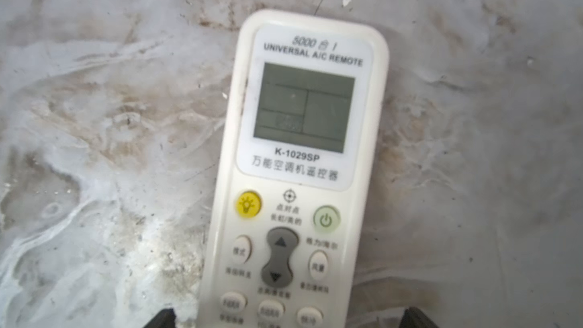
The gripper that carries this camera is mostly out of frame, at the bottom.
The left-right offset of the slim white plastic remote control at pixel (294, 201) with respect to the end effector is 0.3 cm to the right.
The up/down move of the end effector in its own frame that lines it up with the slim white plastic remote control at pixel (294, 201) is 3.8 cm up.
